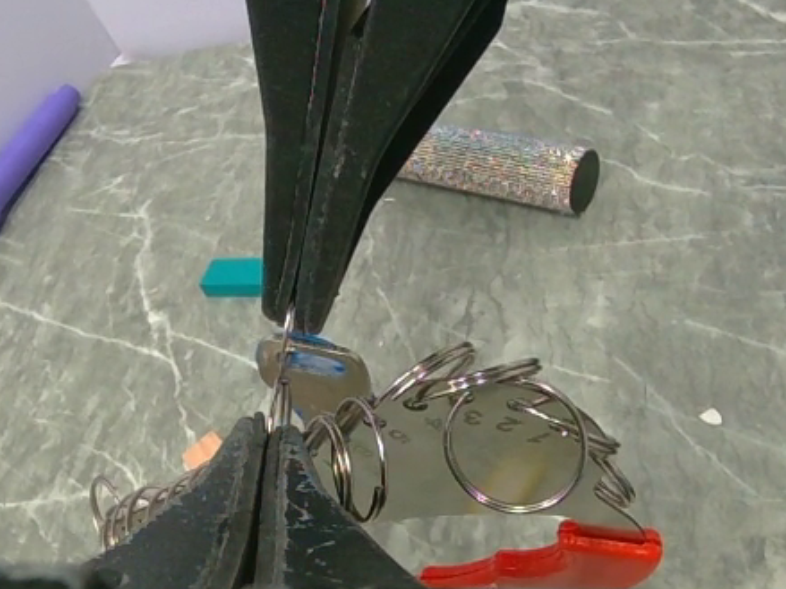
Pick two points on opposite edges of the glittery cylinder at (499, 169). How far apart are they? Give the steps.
Physical size: about 4.0 cm
Endpoints: (493, 198), (507, 133)
Apparent size = sqrt((507 - 493)^2 + (198 - 133)^2) = 66 px
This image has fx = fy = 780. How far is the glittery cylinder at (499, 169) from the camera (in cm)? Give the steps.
Distance from the camera = focal length * physical size / apparent size = 780 * 4.0 / 66 = 47.3 cm
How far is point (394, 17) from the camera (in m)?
0.112
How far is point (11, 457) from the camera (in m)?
0.527
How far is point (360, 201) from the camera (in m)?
0.132
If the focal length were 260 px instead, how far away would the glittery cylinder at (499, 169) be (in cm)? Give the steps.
Distance from the camera = focal length * physical size / apparent size = 260 * 4.0 / 66 = 15.8 cm
